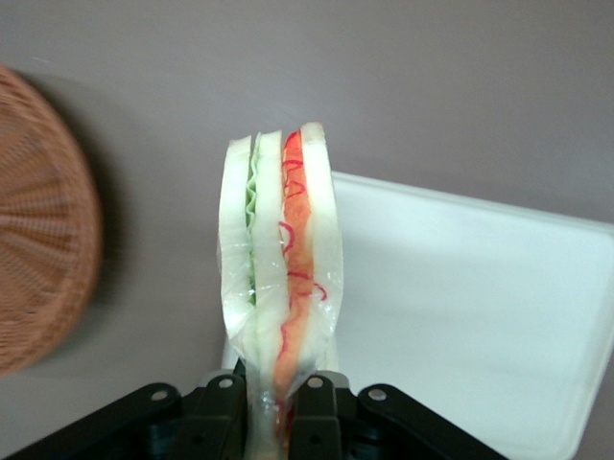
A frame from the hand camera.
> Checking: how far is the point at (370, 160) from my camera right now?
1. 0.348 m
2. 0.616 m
1. 0.348 m
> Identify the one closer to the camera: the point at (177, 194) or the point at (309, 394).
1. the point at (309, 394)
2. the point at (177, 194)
1. the point at (309, 394)
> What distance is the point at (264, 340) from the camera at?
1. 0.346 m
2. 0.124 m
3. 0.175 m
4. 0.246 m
2. 0.124 m
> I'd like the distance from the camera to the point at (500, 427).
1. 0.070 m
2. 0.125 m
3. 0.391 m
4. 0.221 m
3. 0.391 m
